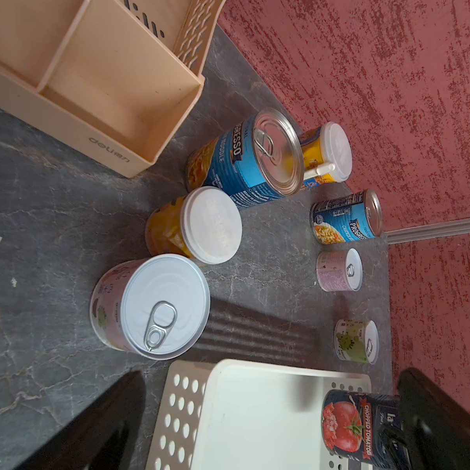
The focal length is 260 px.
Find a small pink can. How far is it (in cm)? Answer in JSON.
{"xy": [338, 265], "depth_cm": 48.7}
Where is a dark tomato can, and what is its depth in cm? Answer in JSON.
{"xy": [358, 415], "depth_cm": 33.1}
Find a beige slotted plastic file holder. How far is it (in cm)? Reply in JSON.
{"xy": [92, 69], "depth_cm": 22.3}
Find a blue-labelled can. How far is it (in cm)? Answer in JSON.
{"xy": [249, 162], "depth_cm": 24.9}
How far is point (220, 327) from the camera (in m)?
0.318
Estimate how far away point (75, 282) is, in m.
0.213
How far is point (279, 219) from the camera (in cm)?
44.3
